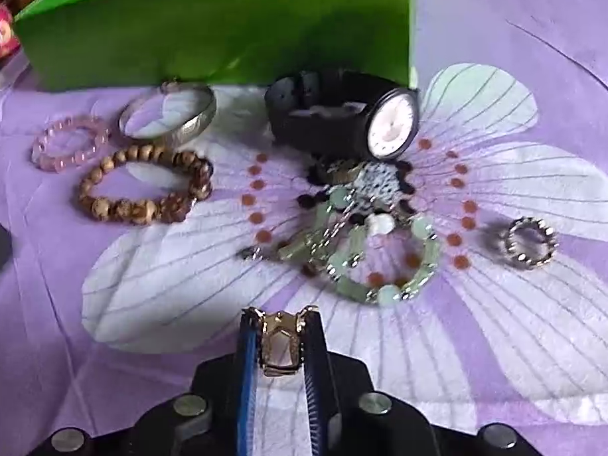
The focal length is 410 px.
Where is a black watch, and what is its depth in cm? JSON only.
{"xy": [386, 115], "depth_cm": 15.8}
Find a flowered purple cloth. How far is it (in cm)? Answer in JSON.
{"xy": [596, 56], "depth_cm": 21.1}
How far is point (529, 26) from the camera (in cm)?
24.1
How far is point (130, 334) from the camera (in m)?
0.144
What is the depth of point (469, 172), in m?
0.165
